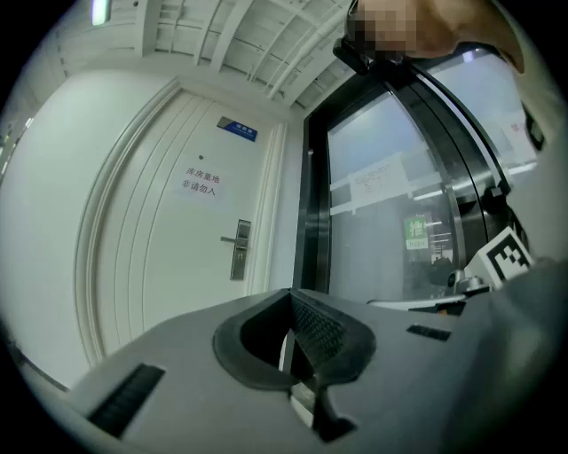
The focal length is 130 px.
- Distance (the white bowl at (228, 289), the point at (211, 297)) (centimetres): no white bowl in this image
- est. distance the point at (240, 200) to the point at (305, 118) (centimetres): 132
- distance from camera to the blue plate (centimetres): 83
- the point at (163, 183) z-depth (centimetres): 54
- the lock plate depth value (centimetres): 71
